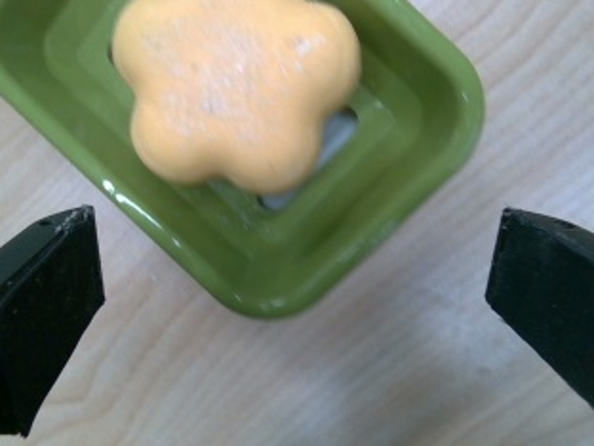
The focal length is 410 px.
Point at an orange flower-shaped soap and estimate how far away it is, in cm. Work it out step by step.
Pixel: (238, 58)
Edges: (134, 90), (351, 90)
Size in pixels = 351 - 134 = 217 px
Actual size ≈ 5.6 cm
Distance = focal length · actual size / size in pixels = 410 · 5.6 / 217 = 10.6 cm
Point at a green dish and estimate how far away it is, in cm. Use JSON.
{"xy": [263, 256], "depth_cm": 13.7}
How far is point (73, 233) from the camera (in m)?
0.08
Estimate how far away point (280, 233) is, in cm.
14.1
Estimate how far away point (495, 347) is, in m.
0.15
